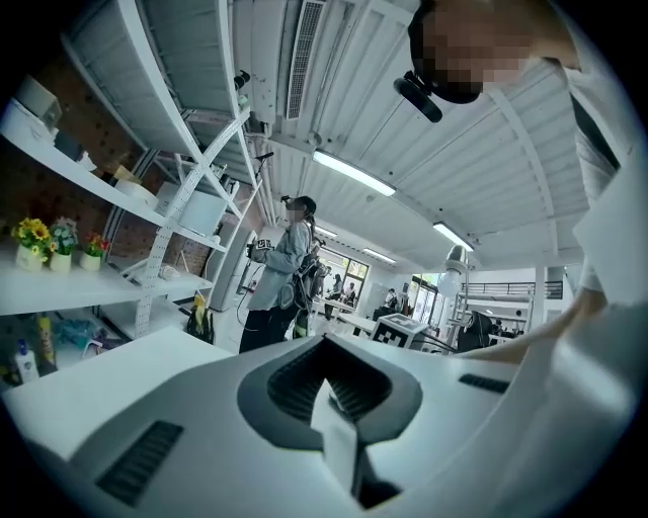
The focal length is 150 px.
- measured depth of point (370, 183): 6 ft.
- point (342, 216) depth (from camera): 13 ft.
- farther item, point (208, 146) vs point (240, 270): Point (240, 270).
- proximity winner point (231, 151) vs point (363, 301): Point (231, 151).
